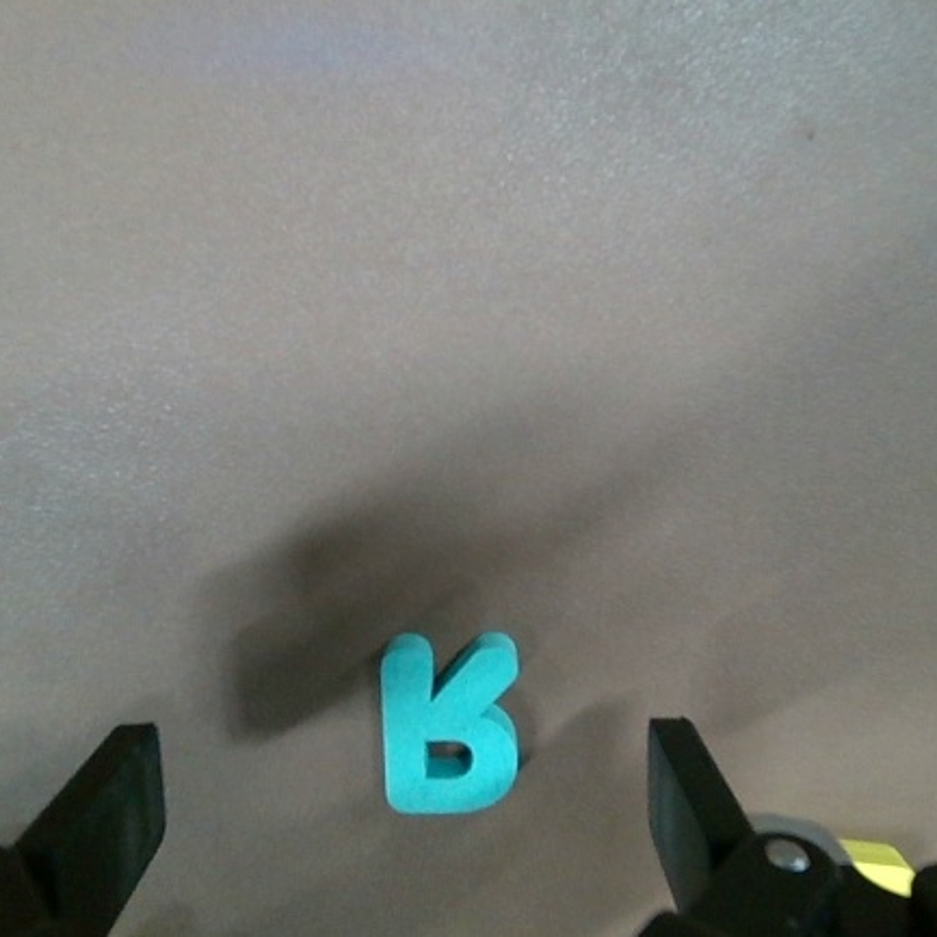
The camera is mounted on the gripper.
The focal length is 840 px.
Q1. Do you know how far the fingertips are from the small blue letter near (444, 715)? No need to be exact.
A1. 0.01 m

